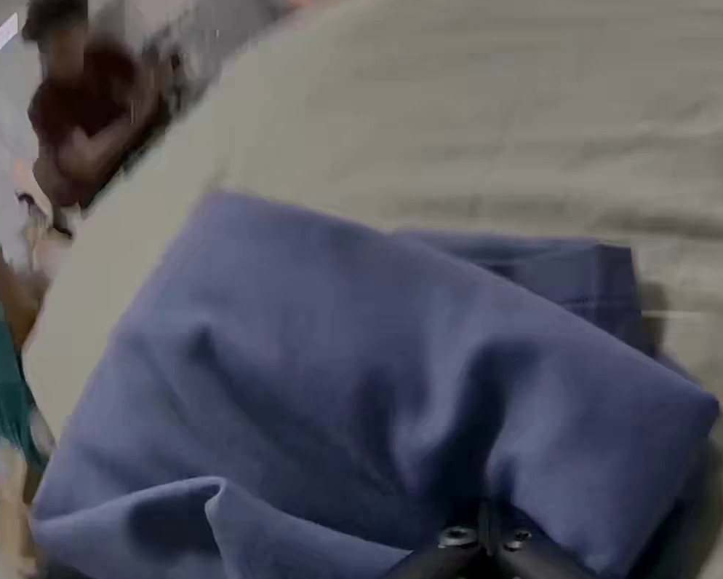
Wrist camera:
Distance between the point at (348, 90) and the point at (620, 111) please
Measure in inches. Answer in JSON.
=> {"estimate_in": 8.2}
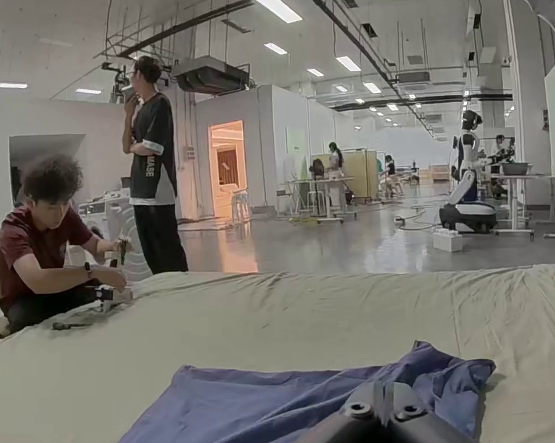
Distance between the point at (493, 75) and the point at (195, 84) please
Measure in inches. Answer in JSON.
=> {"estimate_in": 257.6}
